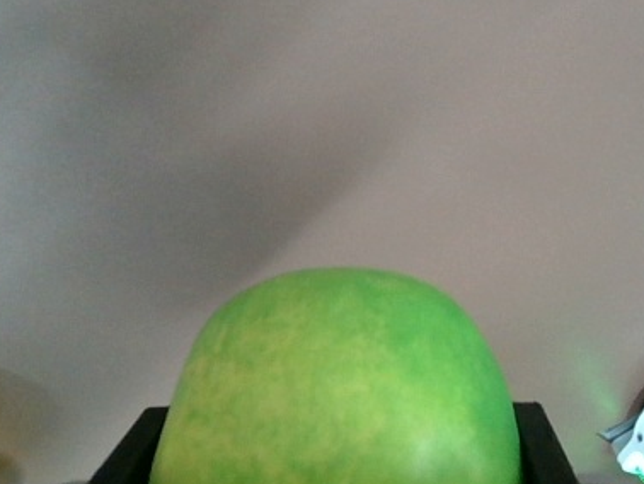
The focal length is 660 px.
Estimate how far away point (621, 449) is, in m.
0.559
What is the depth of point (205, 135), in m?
0.303
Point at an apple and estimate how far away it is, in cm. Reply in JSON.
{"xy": [339, 447], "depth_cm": 11.4}
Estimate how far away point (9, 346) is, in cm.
35.3
